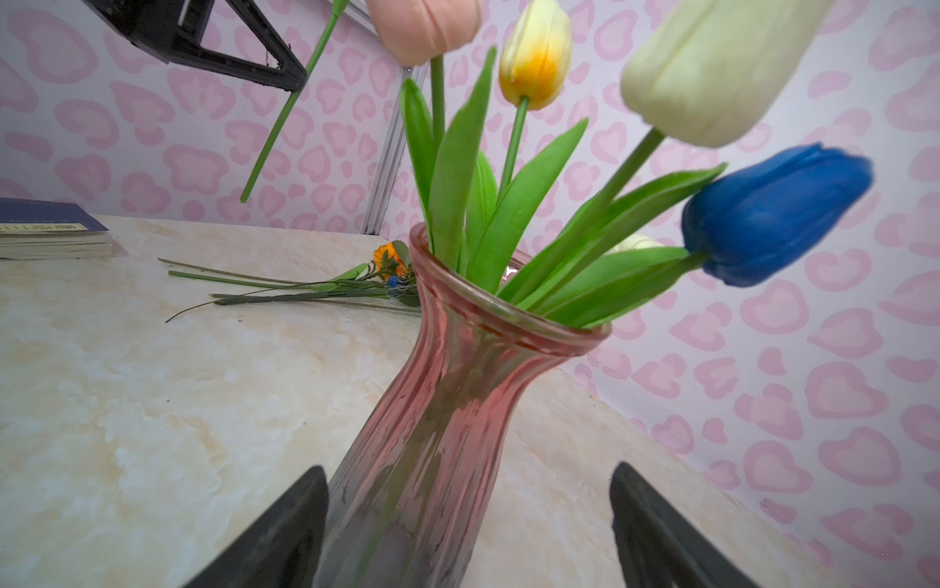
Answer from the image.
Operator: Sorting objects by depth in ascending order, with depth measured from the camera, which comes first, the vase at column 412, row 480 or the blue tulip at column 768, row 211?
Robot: The blue tulip
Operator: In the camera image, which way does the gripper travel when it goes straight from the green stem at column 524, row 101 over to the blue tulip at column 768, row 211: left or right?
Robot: Right
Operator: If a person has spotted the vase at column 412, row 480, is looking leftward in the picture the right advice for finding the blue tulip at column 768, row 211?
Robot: No
